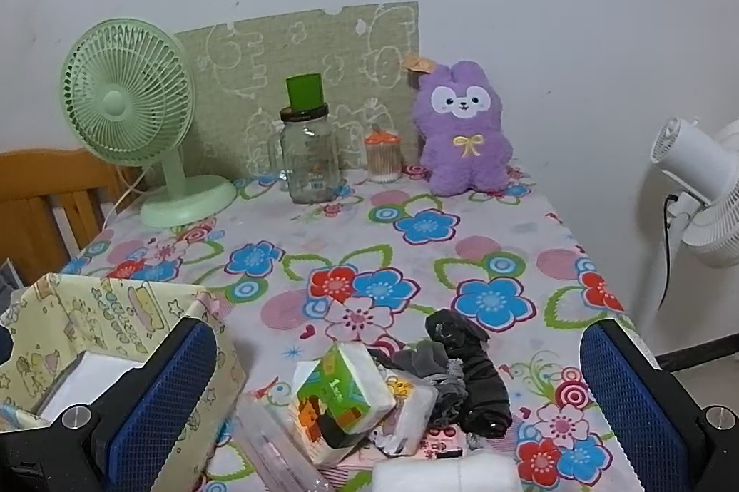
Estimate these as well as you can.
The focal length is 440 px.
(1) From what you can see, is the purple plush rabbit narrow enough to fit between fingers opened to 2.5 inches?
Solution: No
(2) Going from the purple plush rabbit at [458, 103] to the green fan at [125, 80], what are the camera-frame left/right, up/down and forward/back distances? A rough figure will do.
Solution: Left 18 inches, up 0 inches, back 7 inches
